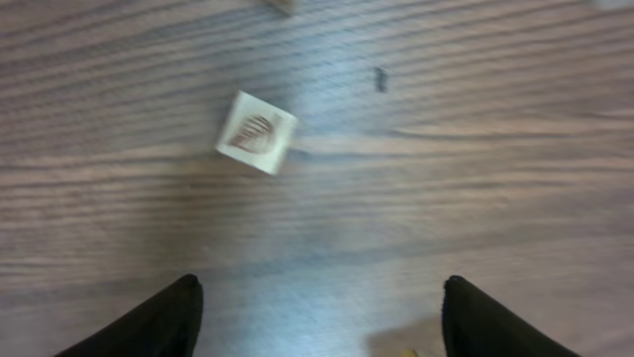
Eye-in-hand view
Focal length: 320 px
Question: Taking depth into account, what's the distance between the surface at <91, 316> and the surface at <265, 210>?
a. 4.6 inches
b. 2.5 inches
c. 1.3 inches
Answer: a. 4.6 inches

Question: In this picture, how far from the camera is the surface at <432, 340>?
a. 8.7 inches
b. 4.2 inches
c. 17.7 inches
d. 2.1 inches
Answer: a. 8.7 inches

Question: Judging from the image, how far is the surface at <545, 185> from the surface at <155, 237>?
a. 3.0 inches
b. 9.8 inches
c. 5.4 inches
Answer: b. 9.8 inches

Question: In terms of distance from the camera, by what margin does the surface at <545, 185> exceed the surface at <90, 260>?
a. 1.3 inches
b. 2.5 inches
c. 4.9 inches
Answer: a. 1.3 inches

Question: Which sits further from the lens, the surface at <265, 210> or the surface at <536, 244>?
a. the surface at <265, 210>
b. the surface at <536, 244>
Answer: b. the surface at <536, 244>

Question: What's the range from the camera to the surface at <91, 316>?
a. 7.2 inches
b. 3.7 inches
Answer: a. 7.2 inches

Question: How far does the surface at <155, 237> lie from the point of view of this shot?
a. 15.5 inches
b. 7.2 inches
c. 3.3 inches
d. 33.3 inches
Answer: b. 7.2 inches

